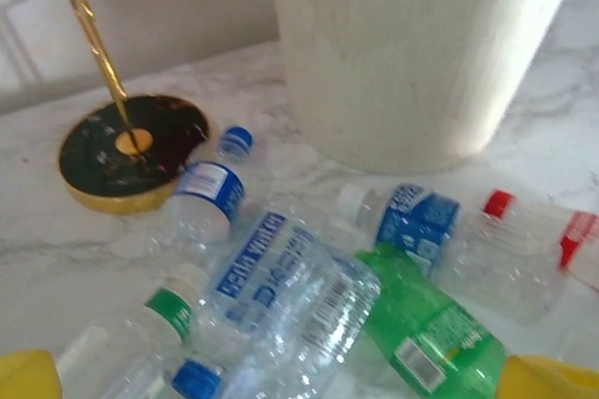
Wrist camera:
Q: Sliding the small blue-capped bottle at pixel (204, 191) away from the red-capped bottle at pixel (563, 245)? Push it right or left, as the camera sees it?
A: left
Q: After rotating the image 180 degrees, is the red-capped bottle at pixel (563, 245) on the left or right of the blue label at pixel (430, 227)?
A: left
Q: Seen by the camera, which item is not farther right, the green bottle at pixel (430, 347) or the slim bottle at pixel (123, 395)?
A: the slim bottle
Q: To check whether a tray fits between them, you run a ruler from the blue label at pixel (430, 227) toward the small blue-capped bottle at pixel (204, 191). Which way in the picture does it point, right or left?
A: left
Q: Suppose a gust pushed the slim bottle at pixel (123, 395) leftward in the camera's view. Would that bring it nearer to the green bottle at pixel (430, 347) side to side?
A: no
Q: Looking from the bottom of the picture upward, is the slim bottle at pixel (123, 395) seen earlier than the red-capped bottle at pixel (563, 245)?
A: yes
